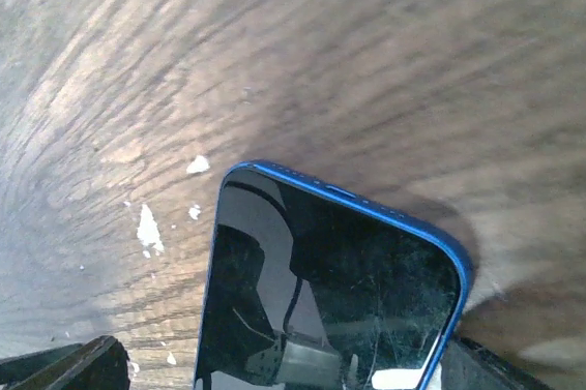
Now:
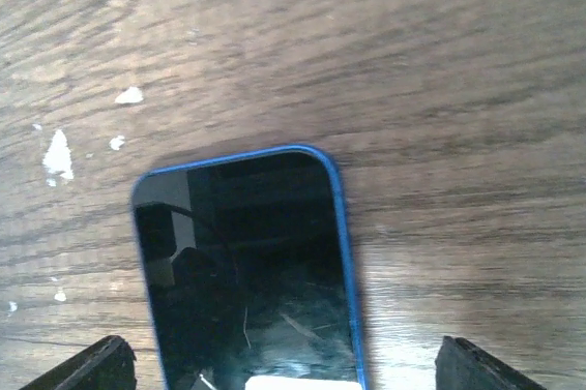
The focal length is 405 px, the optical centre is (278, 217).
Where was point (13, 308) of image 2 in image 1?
[137, 369]
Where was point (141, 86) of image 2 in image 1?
[206, 154]
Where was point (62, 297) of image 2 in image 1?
[173, 360]
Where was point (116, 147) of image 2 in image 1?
[194, 216]
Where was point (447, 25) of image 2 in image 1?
[551, 20]
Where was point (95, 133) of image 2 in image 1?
[175, 205]
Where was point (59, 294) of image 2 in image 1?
[170, 357]
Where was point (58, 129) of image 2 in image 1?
[144, 204]
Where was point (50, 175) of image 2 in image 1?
[144, 247]
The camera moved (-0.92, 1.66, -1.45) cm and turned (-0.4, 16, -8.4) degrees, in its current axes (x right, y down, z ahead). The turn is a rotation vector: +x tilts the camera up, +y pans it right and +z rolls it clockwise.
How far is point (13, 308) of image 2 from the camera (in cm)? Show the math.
Same point in image 1: (137, 369)
Lens distortion: small
With the camera's turn undone = (137, 369) rotated by (0.4, -16, 8.4) degrees = (-32, 356)
Disparity in y = 356 - 308 = 48 px
Pixels from centre = 356 - 217 = 139 px
Depth = (focal length · move down - pixels from centre · move ahead) / disparity = (405 · 1.66 - 139 · (-1.45)) / 48 = (672.3 - (-201.55)) / 48 = 873.85 / 48 = 18.2 cm
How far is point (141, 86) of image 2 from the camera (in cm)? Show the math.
Same point in image 1: (206, 154)
Lens distortion: small
With the camera's turn undone = (206, 154) rotated by (0.4, -16, 8.4) degrees = (92, 126)
Disparity in x = 92 - 141 = -49 px
Pixels from centre = 92 - 278 = -186 px
Depth = (focal length · move right - pixels from centre · move ahead) / disparity = (405 · (-0.92) - (-186) · (-1.45)) / (-49) = (-372.6 - 269.7) / (-49) = -642.3 / (-49) = 13.1 cm
